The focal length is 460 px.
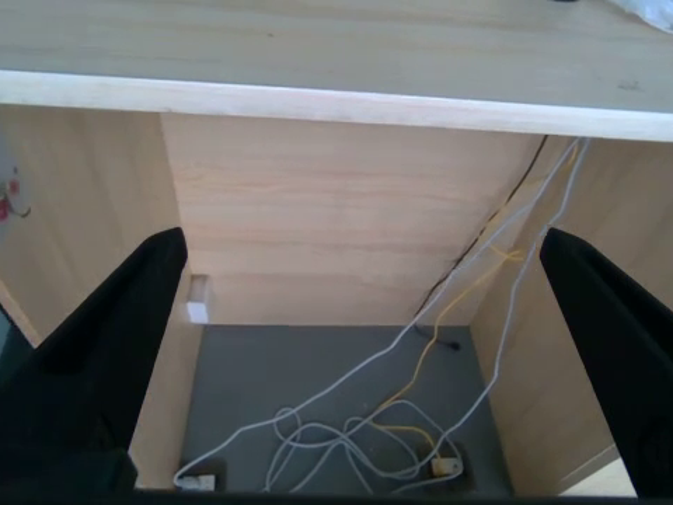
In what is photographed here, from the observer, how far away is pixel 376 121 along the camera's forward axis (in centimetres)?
24.5

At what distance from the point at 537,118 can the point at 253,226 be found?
33.56 inches

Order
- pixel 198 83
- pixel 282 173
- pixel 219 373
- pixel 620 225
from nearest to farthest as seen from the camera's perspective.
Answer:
pixel 198 83 < pixel 620 225 < pixel 282 173 < pixel 219 373

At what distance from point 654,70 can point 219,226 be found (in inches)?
34.02

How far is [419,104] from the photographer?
0.241 metres

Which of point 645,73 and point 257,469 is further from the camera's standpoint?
point 257,469

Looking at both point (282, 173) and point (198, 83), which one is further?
point (282, 173)

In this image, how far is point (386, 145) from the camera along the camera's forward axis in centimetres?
91.9

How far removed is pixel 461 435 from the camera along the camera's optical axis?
1188 mm

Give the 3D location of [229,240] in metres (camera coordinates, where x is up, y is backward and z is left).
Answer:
(0.025, -1.074, 0.242)

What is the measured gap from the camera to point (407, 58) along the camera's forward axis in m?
0.285

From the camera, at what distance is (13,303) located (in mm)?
401

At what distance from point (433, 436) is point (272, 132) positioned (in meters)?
0.826

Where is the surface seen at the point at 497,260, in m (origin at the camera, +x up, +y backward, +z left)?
(-0.021, -1.172, -0.398)

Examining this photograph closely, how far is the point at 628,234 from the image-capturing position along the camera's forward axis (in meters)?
0.786

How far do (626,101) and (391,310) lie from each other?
42.26 inches

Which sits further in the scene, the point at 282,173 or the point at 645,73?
the point at 282,173

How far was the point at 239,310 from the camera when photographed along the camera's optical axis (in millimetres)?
1275

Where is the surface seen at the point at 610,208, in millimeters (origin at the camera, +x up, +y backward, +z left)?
(76, -829, -479)

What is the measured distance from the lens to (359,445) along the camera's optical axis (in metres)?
1.147

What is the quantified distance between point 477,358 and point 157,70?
1242 mm

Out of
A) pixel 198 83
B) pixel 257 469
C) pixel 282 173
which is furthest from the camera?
pixel 257 469

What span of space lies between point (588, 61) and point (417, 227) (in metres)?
0.768
